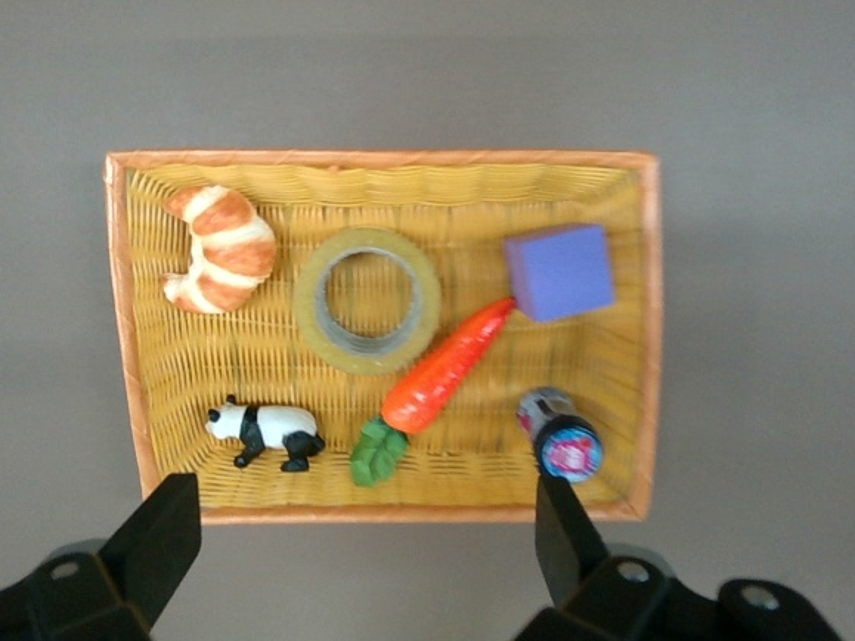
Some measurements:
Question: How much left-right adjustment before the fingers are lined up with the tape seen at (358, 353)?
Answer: 2.5 centimeters to the left.

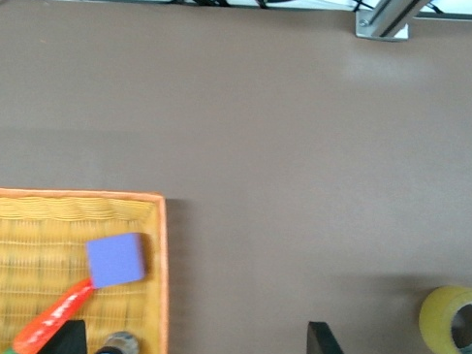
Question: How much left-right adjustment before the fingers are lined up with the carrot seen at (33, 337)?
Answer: 23.5 centimeters to the left.

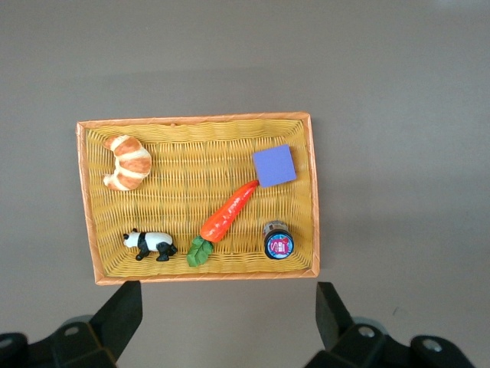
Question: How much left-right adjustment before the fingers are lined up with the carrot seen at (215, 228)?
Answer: 4.7 centimeters to the left.

